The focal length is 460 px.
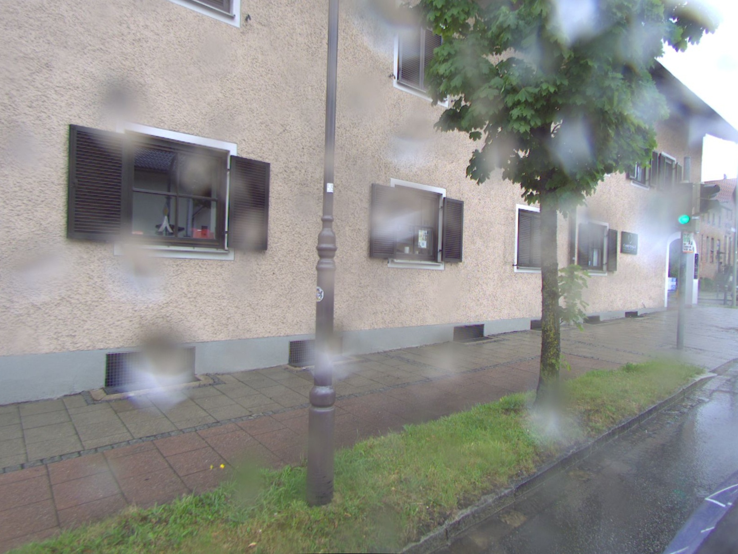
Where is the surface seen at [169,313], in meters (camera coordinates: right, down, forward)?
(-2.36, 0.41, 5.34)

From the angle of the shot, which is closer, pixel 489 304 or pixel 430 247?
pixel 430 247

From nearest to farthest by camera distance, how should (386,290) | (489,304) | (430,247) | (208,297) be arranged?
(208,297), (386,290), (430,247), (489,304)

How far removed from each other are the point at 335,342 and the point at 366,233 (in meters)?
1.73

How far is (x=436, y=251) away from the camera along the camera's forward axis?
27.7 feet

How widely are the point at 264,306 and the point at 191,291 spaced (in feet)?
3.30

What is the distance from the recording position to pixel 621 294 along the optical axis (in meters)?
13.7

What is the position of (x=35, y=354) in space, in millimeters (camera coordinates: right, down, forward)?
(-3359, 756, 4505)

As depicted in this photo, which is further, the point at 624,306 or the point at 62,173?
the point at 624,306

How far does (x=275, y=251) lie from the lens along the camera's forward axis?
6.22m

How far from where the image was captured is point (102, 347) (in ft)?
16.0

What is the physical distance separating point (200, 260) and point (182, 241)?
302 mm

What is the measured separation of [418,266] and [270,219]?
117 inches

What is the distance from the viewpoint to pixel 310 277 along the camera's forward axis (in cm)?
663

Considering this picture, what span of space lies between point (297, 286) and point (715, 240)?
208ft

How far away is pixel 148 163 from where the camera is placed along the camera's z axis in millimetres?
8060

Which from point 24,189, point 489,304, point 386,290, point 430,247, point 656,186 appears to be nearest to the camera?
point 24,189

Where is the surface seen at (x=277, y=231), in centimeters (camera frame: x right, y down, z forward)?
(-126, -60, 625)

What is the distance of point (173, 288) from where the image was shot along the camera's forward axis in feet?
17.6

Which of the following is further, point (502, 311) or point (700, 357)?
point (502, 311)

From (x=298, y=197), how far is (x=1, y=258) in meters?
3.46

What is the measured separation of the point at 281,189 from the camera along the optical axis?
625 centimetres

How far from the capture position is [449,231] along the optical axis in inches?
337
